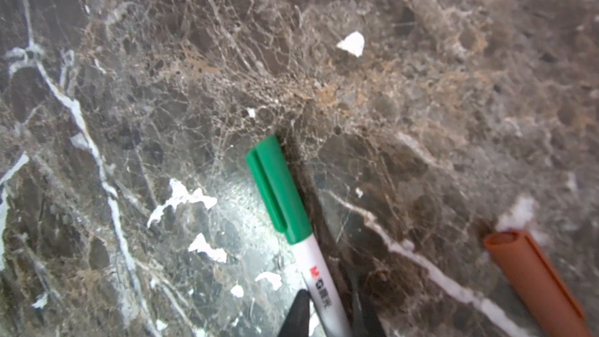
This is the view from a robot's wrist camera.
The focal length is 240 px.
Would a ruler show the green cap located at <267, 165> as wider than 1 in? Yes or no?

No.

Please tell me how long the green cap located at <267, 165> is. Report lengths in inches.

1.6 in.

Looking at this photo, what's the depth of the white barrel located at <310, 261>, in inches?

3.7 in.

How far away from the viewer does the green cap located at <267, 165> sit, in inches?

3.7 in.

